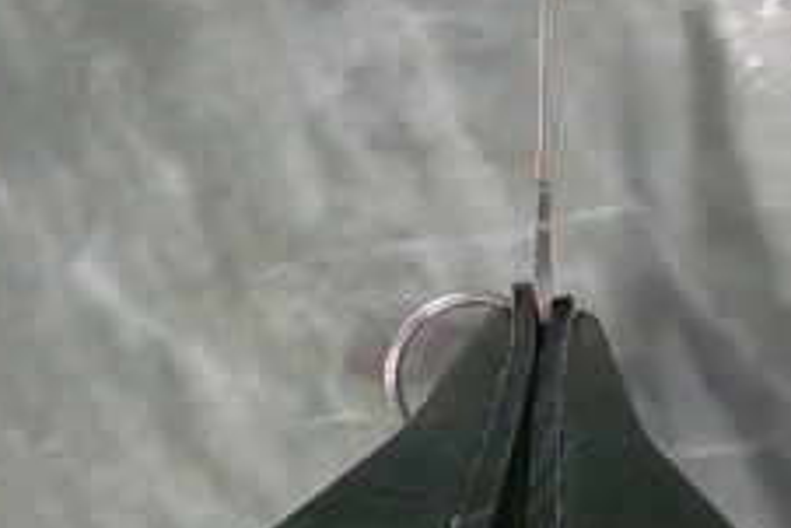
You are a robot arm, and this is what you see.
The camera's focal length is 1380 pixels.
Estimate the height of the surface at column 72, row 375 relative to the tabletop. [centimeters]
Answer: 0.0
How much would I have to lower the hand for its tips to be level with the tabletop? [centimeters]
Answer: 2.9
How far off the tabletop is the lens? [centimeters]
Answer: 15.7
